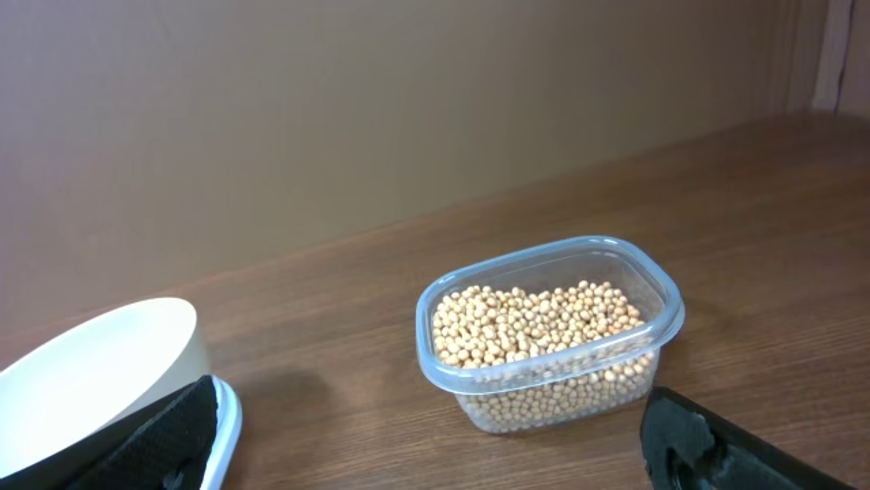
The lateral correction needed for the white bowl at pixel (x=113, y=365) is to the left.
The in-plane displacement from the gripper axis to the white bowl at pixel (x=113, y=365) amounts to 26.5 centimetres left and 17.1 centimetres down.
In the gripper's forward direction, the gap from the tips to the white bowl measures 21.5 centimetres.
